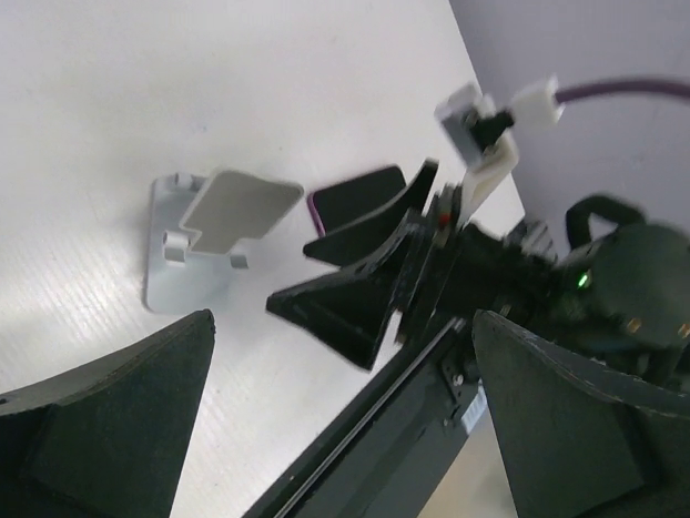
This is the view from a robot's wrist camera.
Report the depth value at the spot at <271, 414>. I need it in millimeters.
387
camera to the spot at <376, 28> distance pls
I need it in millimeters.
544
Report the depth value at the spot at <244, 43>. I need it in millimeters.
414
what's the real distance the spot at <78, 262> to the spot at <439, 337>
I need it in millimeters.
412
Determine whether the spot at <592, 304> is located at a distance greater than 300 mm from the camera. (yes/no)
no
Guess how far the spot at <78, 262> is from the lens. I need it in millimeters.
303
